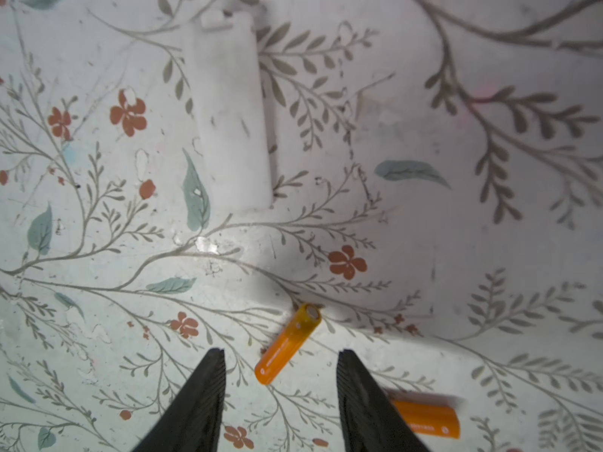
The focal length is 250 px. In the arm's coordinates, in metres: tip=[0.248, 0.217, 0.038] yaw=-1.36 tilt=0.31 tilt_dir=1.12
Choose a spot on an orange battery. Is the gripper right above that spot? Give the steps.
Orange battery: pixel (307, 317)
Going straight down, the gripper lands at: (287, 334)
Offset right in the picture ≈ 0.008 m
Offset up in the picture ≈ 0.008 m
Picture right, in the arm's axes = (cos(yaw), sin(yaw)) = (cos(-1.36), sin(-1.36)) = (0.209, -0.978)
Picture up, in the arm's axes = (-sin(yaw), cos(yaw)) = (0.978, 0.209)
Move = offset right * picture right + offset up * picture up = 0.008 * (0.209, -0.978) + 0.008 * (0.978, 0.209) = (0.009, -0.006) m
Target = tip + move = (0.248, 0.217) + (0.009, -0.006) = (0.257, 0.211) m
Length of the move = sqrt(0.009^2 + (-0.006)^2) = 0.011 m
Lined up (within 0.02 m)? 0.011 < 0.02, so yes
